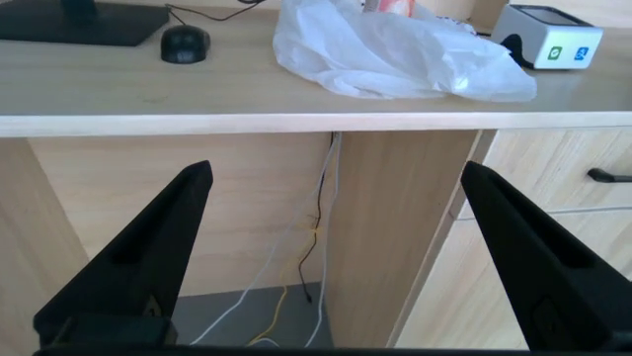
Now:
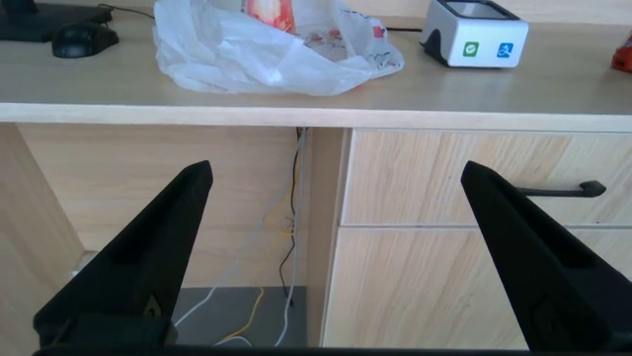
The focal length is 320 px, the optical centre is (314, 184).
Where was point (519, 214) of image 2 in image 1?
on the gripper
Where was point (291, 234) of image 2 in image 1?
[315, 232]
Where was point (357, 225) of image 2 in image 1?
[469, 218]
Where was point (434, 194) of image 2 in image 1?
[542, 184]
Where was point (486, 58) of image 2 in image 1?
[565, 61]
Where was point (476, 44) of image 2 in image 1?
[560, 48]
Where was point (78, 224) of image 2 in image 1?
[87, 240]
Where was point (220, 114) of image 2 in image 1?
[395, 120]
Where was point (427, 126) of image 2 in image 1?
[561, 125]
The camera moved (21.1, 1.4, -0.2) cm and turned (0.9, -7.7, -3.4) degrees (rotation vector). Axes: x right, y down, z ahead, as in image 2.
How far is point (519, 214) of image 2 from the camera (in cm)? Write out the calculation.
Same point in image 1: it moves with the camera, so can't triangulate
Depth by eye ≈ 10.0 cm
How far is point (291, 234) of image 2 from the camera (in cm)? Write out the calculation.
Same point in image 1: (315, 232)
Lens distortion: small
Corrected for the turn = (315, 232) rotated by (-0.9, 7.7, 3.4) degrees = (355, 239)
Shift in x = 355 - 291 = 64 px
Pixels from centre = 355 - 314 = 41 px
Depth = (focal length × move right - pixels from centre × move ahead) / shift = (320 × 21.1 - 41 × (-0.2)) / 64 = (6752 - (-8.2)) / 64 = 6760.2 / 64 = 105.6 cm
